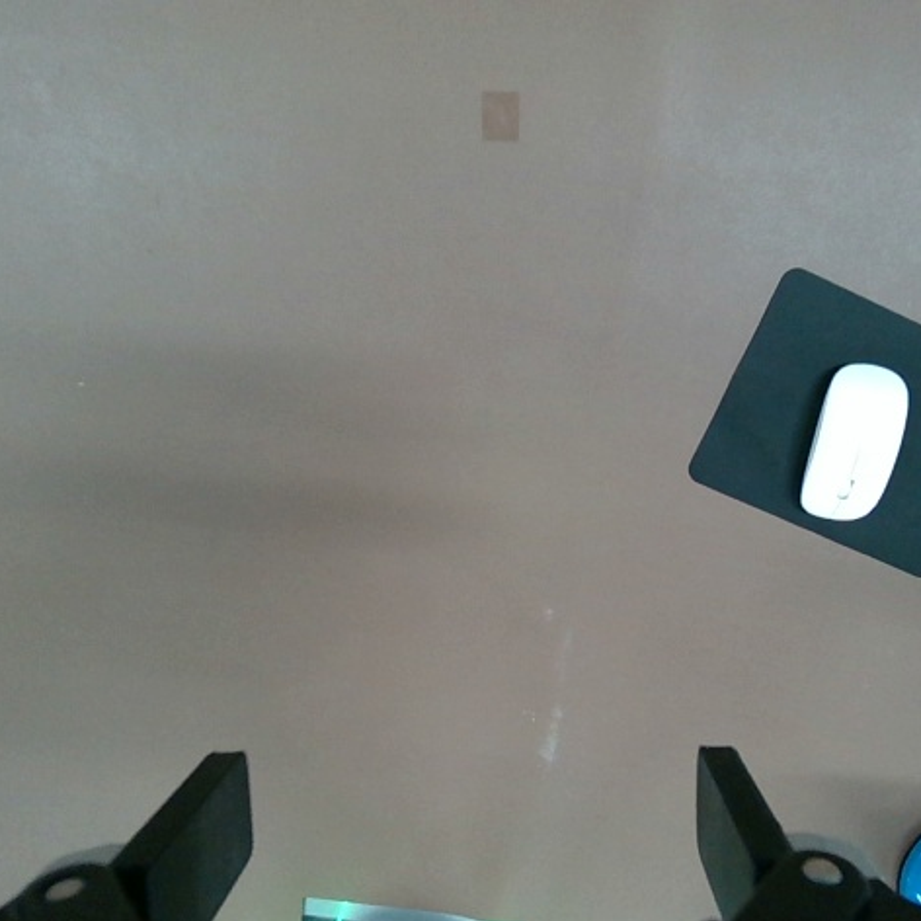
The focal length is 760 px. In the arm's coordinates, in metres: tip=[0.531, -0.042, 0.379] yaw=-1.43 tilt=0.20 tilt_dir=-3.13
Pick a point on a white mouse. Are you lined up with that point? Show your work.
White mouse: pixel (855, 449)
Spot straight below the gripper: (523, 411)
Gap right in the image ≈ 0.229 m
Gap up in the image ≈ -0.026 m
Image right, in the arm's axes = (cos(yaw), sin(yaw)) = (cos(-1.43), sin(-1.43)) = (0.140, -0.990)
Image up, in the arm's axes = (-sin(yaw), cos(yaw)) = (0.990, 0.140)
Move = gap right × image right + gap up × image up = 0.229 × (0.140, -0.990) + (-0.026) × (0.990, 0.140) = (0.006, -0.230) m
Target = tip + move = (0.531, -0.042) + (0.006, -0.230) = (0.537, -0.272) m
Distance to move = √(0.006² + (-0.230)²) = 0.230 m
Lined up (within 0.02 m)? 0.230 ≥ 0.02, so no
